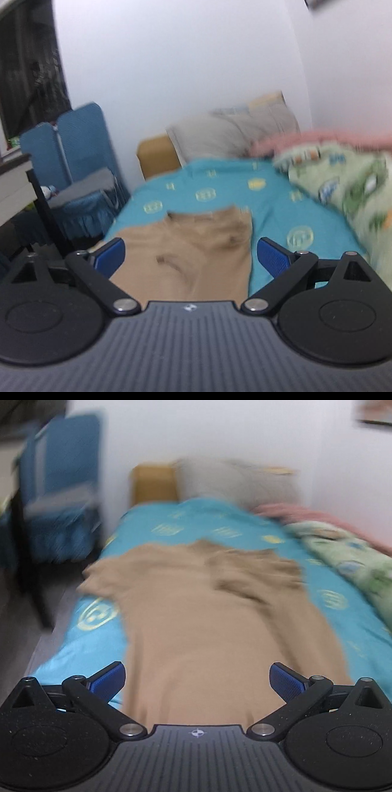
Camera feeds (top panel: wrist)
Let me know the depth of the green patterned quilt seen at (369, 205).
Answer: 35.4 centimeters
Let me know whether the wooden headboard seen at (158, 154) is farther from the camera than 240 centimeters. Answer yes or no.
Answer: No
Between the blue chair seen at (79, 169) and the pink blanket seen at (339, 139), which is further from where the shot was taken?
Answer: The blue chair
If I'm looking through this camera, how far away is the turquoise sheet seen at (278, 217)?
Answer: 60.2 centimeters
How far off is the grey pillow seen at (218, 139) from whoever took this picture?
Answer: 107.2 centimeters
Range to the spot at pixel (154, 75)?
Answer: 116.8 centimeters
